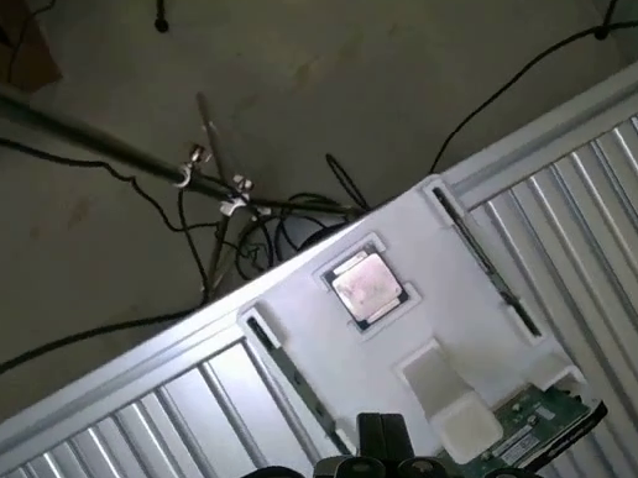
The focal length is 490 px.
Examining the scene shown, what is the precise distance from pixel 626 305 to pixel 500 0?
113.9 centimetres

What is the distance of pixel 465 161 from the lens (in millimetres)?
386

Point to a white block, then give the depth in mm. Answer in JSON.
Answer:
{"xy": [445, 395], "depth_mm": 251}

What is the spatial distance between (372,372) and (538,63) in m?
1.167

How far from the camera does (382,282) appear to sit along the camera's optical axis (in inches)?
14.30

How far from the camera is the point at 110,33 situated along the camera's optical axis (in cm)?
129.1

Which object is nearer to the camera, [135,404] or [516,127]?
[135,404]

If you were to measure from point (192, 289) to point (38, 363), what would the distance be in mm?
434

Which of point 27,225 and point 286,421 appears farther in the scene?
point 27,225

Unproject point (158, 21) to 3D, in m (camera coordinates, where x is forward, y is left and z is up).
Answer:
(1.263, 0.407, 0.555)

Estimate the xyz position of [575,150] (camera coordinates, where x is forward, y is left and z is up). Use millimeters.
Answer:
(385, -209, 73)

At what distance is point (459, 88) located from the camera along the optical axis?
4.097ft

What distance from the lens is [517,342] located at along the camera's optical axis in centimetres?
37.2

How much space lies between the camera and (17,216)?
1284 mm

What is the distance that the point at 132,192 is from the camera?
4.179 ft

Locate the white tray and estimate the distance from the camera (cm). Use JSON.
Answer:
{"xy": [470, 315], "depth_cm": 37.4}

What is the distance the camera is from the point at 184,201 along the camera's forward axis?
4.145 ft

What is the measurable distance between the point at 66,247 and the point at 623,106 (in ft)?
4.158
